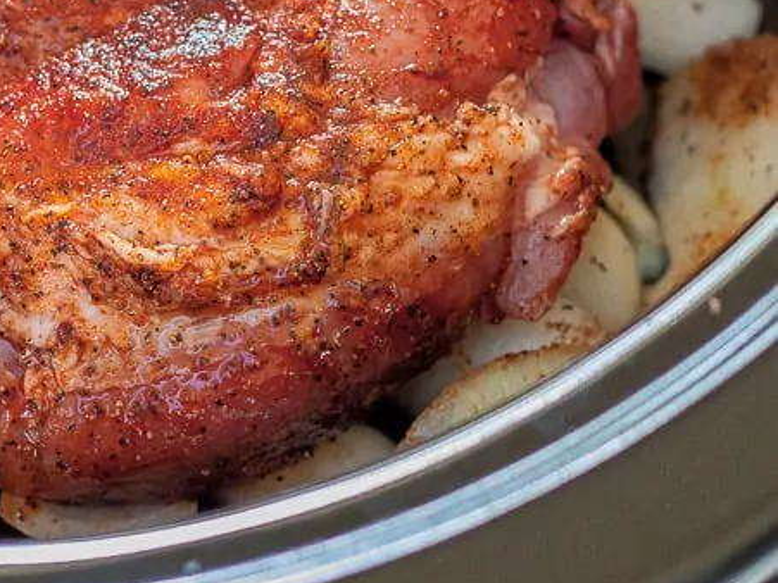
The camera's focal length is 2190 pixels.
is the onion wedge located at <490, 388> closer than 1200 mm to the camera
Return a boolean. true
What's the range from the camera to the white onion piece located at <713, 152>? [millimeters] 558 mm
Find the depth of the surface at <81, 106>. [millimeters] 481 mm
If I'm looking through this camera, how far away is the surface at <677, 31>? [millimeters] 587 mm
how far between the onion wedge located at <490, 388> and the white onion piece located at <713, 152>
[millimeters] 106 mm
